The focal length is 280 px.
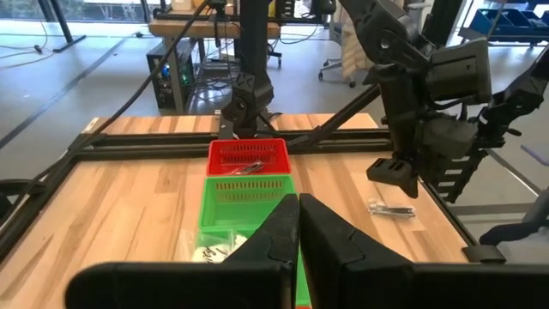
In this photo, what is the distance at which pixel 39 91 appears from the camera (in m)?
2.635

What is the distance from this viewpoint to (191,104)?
90.06 inches

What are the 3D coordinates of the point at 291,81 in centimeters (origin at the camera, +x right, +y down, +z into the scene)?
(16.4, -82.4, 304.9)

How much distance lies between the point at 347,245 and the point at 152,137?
656 millimetres

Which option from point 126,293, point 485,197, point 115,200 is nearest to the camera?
point 126,293

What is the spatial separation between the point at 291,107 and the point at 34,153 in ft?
6.490

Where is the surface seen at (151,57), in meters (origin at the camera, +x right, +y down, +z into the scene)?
(-1.018, -0.816, 2.251)

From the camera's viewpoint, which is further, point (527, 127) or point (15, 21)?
point (15, 21)

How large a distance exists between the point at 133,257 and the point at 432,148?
466mm

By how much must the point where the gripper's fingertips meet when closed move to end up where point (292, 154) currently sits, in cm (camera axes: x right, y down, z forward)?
(2.6, -2.4, 53.4)

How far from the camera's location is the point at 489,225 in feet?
5.250

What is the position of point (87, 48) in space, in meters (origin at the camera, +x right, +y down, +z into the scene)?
(-2.522, -1.455, 3.679)

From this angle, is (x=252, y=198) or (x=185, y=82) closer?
(x=252, y=198)

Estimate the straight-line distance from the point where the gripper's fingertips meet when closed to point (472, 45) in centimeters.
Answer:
33.3

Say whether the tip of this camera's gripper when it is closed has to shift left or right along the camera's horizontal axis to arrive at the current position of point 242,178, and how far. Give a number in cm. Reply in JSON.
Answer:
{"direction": "left", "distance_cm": 6.9}

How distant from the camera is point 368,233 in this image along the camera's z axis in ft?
1.547

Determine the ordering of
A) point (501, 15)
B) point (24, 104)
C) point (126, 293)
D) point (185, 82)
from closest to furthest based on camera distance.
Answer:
point (126, 293) → point (185, 82) → point (24, 104) → point (501, 15)

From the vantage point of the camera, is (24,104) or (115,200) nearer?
(115,200)

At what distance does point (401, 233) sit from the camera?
0.474m

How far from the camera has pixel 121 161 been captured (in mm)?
596

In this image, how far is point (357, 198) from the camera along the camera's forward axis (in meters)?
0.537

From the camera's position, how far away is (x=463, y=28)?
418.6cm

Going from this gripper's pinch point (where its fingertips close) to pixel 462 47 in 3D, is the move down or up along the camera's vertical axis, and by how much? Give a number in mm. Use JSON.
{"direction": "up", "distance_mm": 148}

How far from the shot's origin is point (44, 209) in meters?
0.482

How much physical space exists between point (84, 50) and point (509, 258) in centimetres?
457.4

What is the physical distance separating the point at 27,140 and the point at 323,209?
2683 mm

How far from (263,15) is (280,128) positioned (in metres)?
0.308
